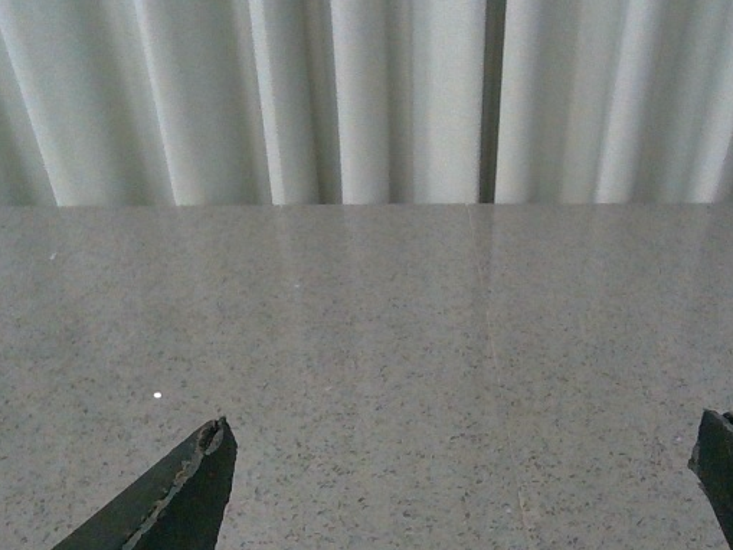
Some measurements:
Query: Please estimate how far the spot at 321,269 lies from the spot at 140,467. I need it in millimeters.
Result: 251
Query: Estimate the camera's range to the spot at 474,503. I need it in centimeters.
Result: 28.4
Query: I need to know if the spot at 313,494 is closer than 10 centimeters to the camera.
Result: nope
